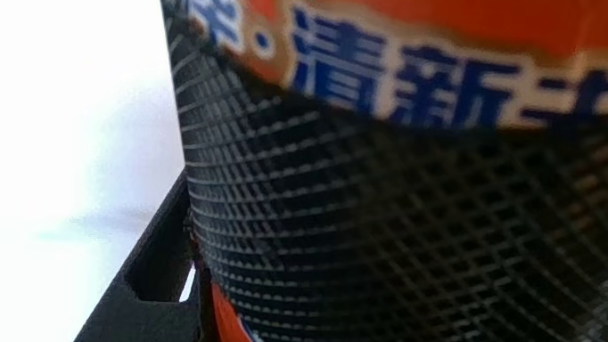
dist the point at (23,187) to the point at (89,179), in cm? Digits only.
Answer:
4.2
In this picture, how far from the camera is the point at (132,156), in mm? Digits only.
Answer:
385
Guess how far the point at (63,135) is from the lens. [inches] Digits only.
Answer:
14.4
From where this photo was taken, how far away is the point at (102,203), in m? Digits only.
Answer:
0.399
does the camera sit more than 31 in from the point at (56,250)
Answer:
nope
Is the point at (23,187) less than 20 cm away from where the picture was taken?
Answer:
nope
